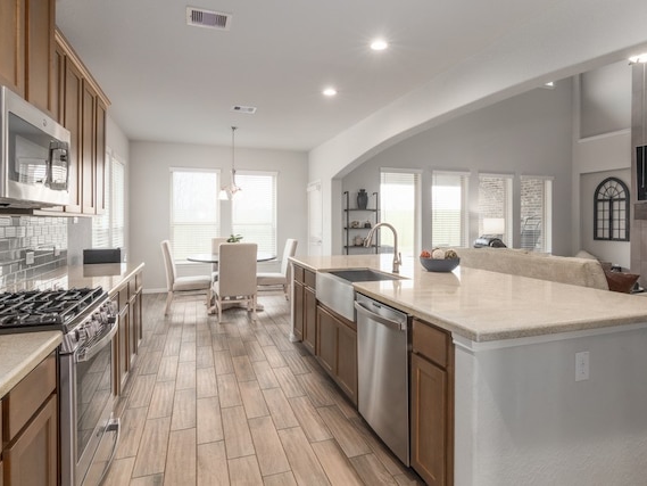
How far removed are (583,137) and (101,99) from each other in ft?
29.0

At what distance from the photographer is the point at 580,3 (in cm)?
255

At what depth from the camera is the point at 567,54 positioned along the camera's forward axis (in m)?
2.67

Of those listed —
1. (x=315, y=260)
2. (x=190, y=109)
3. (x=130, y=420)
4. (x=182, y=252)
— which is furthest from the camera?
(x=182, y=252)

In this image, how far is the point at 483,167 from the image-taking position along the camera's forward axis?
8.00 metres

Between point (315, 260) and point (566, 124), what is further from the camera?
point (566, 124)

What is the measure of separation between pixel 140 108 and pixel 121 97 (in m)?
0.47

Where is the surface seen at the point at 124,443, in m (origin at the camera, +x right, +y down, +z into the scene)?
(-1.13, 1.14, 2.42)

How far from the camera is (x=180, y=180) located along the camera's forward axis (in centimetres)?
748

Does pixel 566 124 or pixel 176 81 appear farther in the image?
pixel 566 124

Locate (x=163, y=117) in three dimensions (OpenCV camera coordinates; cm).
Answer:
(-213, -166, 563)

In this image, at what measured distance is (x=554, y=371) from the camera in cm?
161

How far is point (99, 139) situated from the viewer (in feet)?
11.8

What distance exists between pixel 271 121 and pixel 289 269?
2033mm

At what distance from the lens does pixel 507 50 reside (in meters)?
3.13

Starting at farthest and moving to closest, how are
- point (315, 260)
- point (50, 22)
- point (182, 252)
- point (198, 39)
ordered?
1. point (182, 252)
2. point (315, 260)
3. point (198, 39)
4. point (50, 22)

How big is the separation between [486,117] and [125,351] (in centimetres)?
741

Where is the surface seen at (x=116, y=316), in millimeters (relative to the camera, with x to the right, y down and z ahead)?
(-1131, 405, 2329)

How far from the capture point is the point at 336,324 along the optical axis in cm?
300

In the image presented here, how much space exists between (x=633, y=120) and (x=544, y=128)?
2.24 metres

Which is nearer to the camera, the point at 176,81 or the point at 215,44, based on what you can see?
the point at 215,44

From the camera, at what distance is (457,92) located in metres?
3.72

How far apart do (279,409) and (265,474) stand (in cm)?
73
